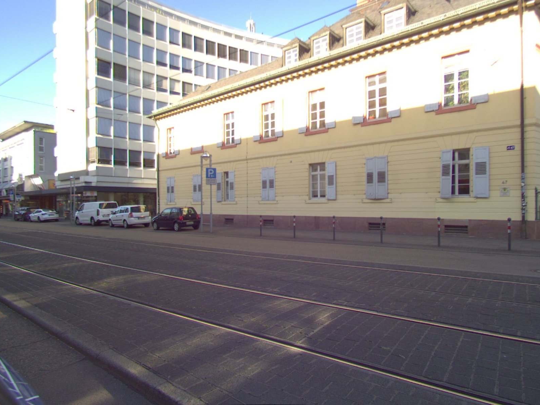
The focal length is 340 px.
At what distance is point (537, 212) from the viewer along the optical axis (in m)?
12.6

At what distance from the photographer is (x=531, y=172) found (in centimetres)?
1269

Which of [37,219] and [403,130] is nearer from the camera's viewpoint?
[403,130]

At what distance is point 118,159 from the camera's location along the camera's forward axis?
4356 cm

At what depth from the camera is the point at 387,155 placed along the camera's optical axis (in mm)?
16143

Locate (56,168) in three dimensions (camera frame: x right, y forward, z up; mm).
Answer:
(-27510, 43660, 4251)

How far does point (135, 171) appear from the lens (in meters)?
40.6

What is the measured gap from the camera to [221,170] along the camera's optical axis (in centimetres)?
2373

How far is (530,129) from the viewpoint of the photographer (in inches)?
499

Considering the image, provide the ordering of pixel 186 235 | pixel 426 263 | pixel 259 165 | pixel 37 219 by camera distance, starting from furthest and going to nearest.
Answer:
pixel 37 219
pixel 259 165
pixel 186 235
pixel 426 263

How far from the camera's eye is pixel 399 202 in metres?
15.8

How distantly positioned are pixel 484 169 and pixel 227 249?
35.2 ft

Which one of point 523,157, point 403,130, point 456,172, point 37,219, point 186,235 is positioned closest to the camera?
point 523,157

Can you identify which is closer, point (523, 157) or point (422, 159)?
point (523, 157)

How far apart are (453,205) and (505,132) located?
132 inches

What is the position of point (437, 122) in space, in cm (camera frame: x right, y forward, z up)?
(737, 1473, 343)

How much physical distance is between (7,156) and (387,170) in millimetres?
66742

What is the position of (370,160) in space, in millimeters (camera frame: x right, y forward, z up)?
(4968, 16650, 2001)

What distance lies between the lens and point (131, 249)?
11361 millimetres

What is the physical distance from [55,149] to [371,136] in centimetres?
5247

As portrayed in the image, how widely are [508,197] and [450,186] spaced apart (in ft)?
6.77

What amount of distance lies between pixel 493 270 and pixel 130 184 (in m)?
39.5
